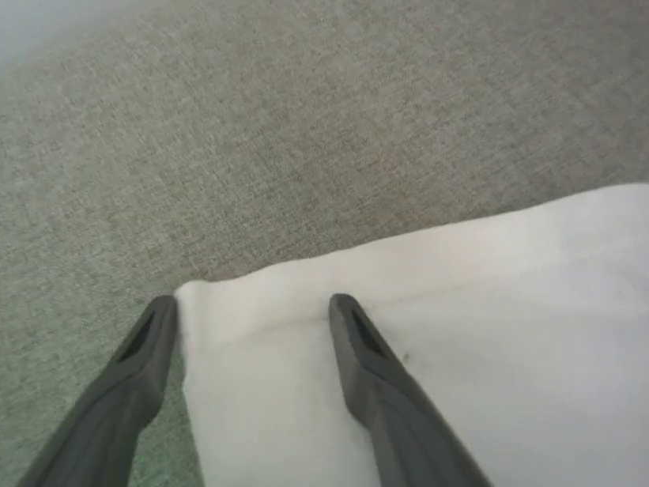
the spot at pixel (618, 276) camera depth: 13.0 centimetres
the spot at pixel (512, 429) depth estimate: 11.0 centimetres
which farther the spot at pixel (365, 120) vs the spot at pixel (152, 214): The spot at pixel (365, 120)
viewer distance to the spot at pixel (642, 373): 11.9 centimetres
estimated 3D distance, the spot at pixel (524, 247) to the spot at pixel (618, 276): 2.9 centimetres
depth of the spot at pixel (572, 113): 15.4 centimetres
